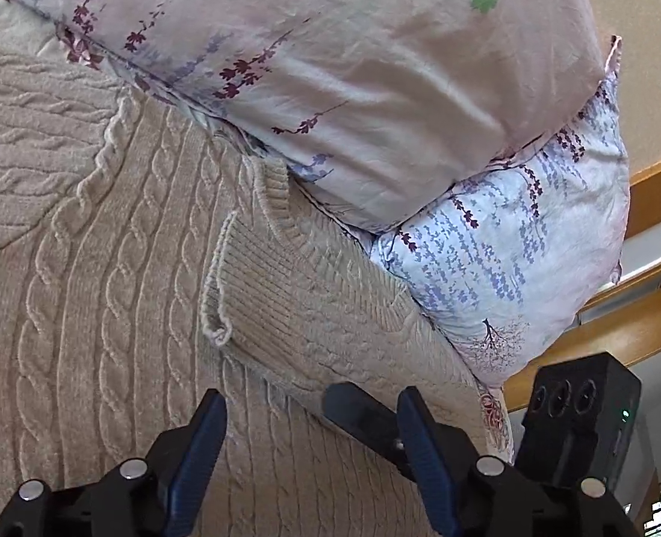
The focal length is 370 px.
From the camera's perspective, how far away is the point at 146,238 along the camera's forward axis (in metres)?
0.142

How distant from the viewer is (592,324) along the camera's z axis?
4.956 feet

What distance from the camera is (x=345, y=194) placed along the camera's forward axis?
29.2 cm

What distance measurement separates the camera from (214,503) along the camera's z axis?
4.47 inches

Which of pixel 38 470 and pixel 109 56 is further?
pixel 109 56

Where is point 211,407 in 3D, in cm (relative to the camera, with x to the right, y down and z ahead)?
(-3.4, 3.9, 9.5)

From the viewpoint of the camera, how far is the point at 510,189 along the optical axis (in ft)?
1.143

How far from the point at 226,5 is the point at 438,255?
0.958ft

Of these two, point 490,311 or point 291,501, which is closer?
point 291,501

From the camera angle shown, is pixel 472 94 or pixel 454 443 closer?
pixel 454 443

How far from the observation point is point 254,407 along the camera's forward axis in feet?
0.501

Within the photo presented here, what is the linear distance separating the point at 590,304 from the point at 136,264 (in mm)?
982

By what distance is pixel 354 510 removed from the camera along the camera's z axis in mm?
174

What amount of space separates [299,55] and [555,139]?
1.039 ft

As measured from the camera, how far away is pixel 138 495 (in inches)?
2.35

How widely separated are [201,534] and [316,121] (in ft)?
0.769

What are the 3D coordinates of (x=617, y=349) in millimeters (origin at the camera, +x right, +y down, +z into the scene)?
(1410, 347, 1369)
